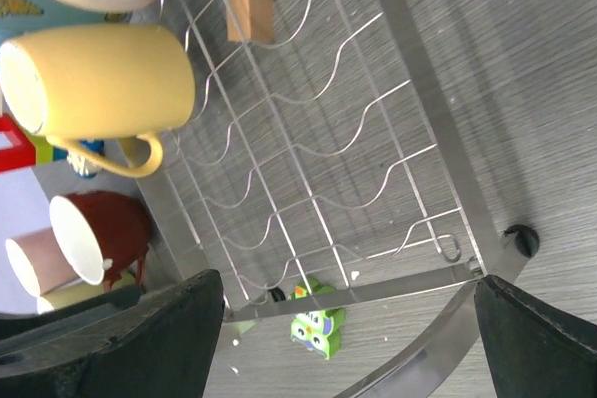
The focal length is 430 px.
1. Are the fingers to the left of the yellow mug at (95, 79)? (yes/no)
No
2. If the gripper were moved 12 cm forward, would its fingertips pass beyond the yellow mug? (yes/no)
No
